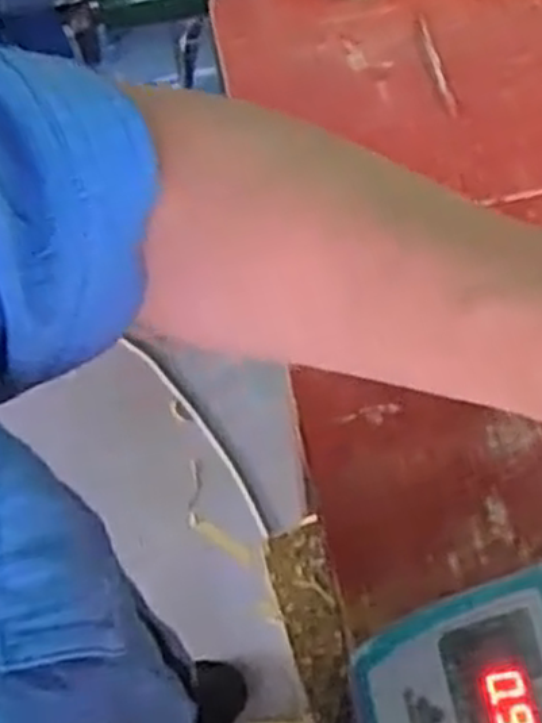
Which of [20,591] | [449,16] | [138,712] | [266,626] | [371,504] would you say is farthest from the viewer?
[266,626]

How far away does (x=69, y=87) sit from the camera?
0.309 m

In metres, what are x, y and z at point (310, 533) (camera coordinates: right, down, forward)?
(0.040, 0.171, 1.066)

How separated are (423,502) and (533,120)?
0.854 feet

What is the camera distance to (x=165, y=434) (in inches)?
57.44

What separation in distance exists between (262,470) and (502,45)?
0.790 metres

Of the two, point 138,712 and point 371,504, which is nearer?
point 138,712

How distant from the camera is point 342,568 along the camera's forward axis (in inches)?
20.87

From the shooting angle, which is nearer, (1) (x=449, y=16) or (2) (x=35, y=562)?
(2) (x=35, y=562)

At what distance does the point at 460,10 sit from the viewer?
0.682 m

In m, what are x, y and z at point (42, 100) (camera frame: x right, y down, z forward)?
(-0.069, -0.079, 0.303)

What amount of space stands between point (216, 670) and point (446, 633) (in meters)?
0.926

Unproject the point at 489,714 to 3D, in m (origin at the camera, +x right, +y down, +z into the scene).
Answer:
(0.090, 0.143, 0.440)

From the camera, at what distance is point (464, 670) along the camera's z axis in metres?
0.450

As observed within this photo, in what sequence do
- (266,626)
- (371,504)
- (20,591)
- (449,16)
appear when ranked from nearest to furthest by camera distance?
(20,591) < (371,504) < (449,16) < (266,626)

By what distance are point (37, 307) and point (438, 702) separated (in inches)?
10.26

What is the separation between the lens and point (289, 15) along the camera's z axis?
0.691 m

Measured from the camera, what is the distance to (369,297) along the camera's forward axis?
287 mm

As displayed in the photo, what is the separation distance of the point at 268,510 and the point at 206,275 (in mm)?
1047

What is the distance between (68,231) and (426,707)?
270mm

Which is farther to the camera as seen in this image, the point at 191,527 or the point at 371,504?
the point at 191,527

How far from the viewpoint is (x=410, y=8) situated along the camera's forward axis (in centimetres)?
68.3

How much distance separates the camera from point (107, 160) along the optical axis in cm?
30.2
